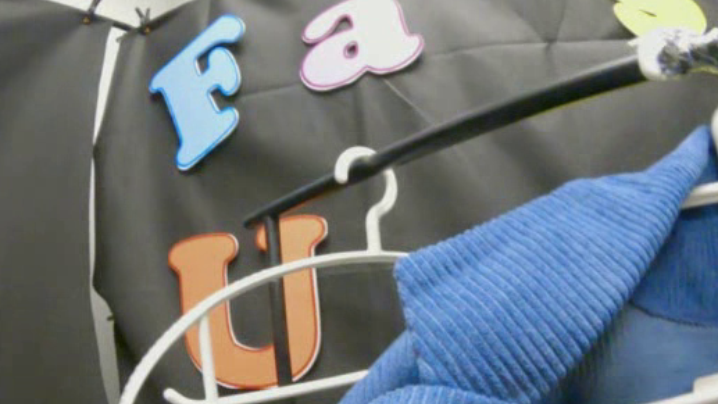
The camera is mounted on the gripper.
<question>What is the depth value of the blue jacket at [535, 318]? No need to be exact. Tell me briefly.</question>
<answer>5 in or so.</answer>
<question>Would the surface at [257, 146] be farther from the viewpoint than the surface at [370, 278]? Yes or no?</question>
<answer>yes</answer>
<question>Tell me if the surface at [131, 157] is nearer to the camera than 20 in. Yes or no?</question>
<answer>no</answer>
